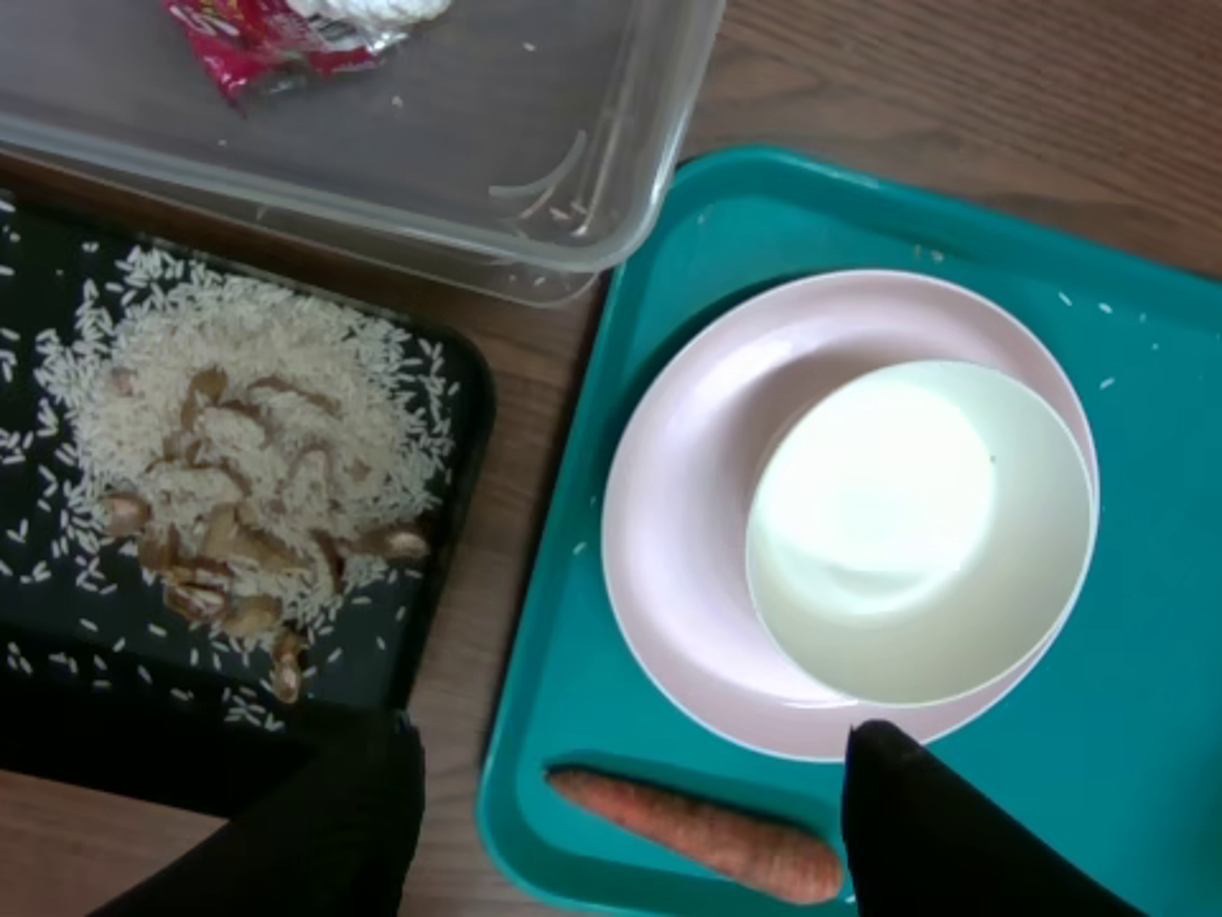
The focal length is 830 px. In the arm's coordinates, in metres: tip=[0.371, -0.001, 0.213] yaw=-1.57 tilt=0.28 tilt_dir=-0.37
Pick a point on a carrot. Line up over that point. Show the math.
Carrot: at (762, 852)
Going straight down, the gripper lands at: (573, 445)
Error right in the picture ~ 0.072 m
Error up in the picture ~ -0.162 m
Picture right, in the arm's axes = (cos(yaw), sin(yaw)) = (cos(-1.57), sin(-1.57)) = (0.001, -1.000)
Picture up, in the arm's axes = (-sin(yaw), cos(yaw)) = (1.000, 0.001)
Move = error right * picture right + error up * picture up = 0.072 * (0.001, -1.000) + (-0.162) * (1.000, 0.001) = (-0.162, -0.072) m
New position = tip + move = (0.371, -0.001) + (-0.162, -0.072) = (0.209, -0.073) m
Length of the move = sqrt((-0.162)**2 + (-0.072)**2) = 0.177 m
Lined up before the move (within 0.02 m)? 0.177 >= 0.02, so no
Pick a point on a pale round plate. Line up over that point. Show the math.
Pale round plate: at (833, 327)
Going straight down, the gripper lands at: (573, 445)
Error right in the picture ~ 0.092 m
Error up in the picture ~ 0.042 m
Picture right, in the arm's axes = (cos(yaw), sin(yaw)) = (cos(-1.57), sin(-1.57)) = (0.001, -1.000)
Picture up, in the arm's axes = (-sin(yaw), cos(yaw)) = (1.000, 0.001)
Move = error right * picture right + error up * picture up = 0.092 * (0.001, -1.000) + 0.042 * (1.000, 0.001) = (0.042, -0.092) m
New position = tip + move = (0.371, -0.001) + (0.042, -0.092) = (0.413, -0.093) m
Length of the move = sqrt(0.042**2 + (-0.092)**2) = 0.101 m
Lined up before the move (within 0.02 m)? 0.101 >= 0.02, so no
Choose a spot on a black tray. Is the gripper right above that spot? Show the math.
Black tray: at (120, 739)
Going straight down, the gripper lands at: (573, 445)
Error right in the picture ~ -0.173 m
Error up in the picture ~ -0.114 m
Picture right, in the arm's axes = (cos(yaw), sin(yaw)) = (cos(-1.57), sin(-1.57)) = (0.001, -1.000)
Picture up, in the arm's axes = (-sin(yaw), cos(yaw)) = (1.000, 0.001)
Move = error right * picture right + error up * picture up = -0.173 * (0.001, -1.000) + (-0.114) * (1.000, 0.001) = (-0.114, 0.173) m
New position = tip + move = (0.371, -0.001) + (-0.114, 0.173) = (0.257, 0.172) m
Length of the move = sqrt((-0.114)**2 + 0.173**2) = 0.207 m
Lined up (within 0.02 m)? 0.207 >= 0.02, so no
